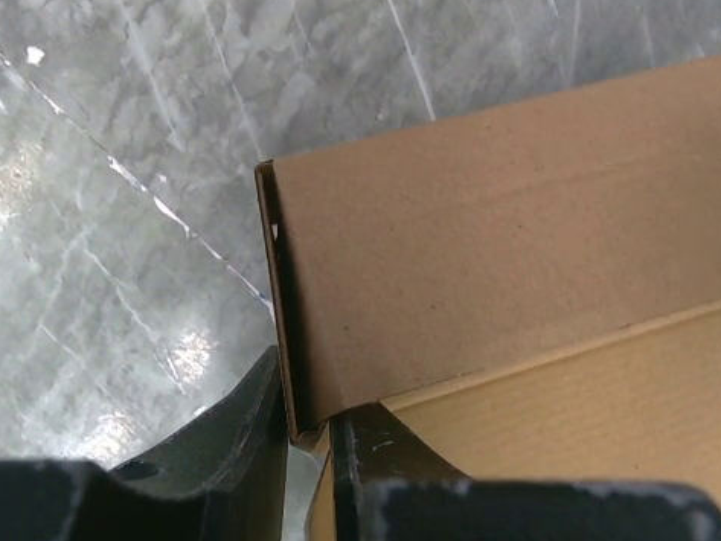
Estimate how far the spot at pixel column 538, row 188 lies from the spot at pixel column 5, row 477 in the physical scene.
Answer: 9.5cm
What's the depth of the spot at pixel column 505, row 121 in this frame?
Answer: 11.3cm
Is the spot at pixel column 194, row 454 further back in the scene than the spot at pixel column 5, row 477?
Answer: yes
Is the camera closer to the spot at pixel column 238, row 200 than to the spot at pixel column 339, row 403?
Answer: no
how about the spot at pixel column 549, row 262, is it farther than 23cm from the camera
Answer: no
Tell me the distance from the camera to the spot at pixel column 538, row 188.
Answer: 10.7cm
